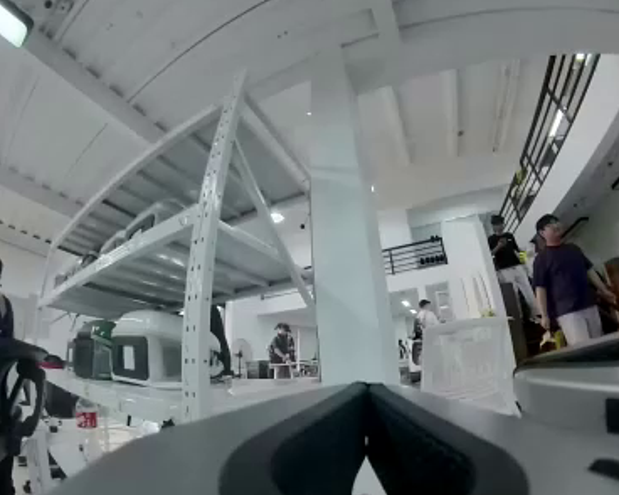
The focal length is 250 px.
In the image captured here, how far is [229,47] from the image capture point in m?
1.429

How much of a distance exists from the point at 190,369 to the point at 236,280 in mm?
662

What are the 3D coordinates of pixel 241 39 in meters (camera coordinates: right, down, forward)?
(-0.479, -1.302, 1.386)

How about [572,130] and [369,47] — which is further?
[572,130]

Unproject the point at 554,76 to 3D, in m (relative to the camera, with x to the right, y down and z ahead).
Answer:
(3.081, -2.398, 2.058)

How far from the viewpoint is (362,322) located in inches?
29.68

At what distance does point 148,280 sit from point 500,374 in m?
1.607

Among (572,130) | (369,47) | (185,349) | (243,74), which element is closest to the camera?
(185,349)

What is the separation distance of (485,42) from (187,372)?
2065 millimetres

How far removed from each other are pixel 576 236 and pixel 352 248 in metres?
5.072

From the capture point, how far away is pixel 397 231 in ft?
20.799

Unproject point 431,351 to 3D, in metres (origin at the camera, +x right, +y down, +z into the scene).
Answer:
(0.494, 0.433, 0.918)

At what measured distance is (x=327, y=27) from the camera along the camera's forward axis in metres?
1.331

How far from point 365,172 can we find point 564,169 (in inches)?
127.67

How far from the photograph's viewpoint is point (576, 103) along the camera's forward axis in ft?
5.772

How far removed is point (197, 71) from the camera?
1556 millimetres

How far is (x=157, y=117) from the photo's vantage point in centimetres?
185.6

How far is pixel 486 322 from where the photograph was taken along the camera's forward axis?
906mm

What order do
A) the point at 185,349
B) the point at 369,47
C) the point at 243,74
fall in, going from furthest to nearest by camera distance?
the point at 369,47
the point at 243,74
the point at 185,349

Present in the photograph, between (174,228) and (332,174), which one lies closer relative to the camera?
(174,228)

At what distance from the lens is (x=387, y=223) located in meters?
6.467

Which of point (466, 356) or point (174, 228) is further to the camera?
point (466, 356)

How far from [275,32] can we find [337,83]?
1.939 ft
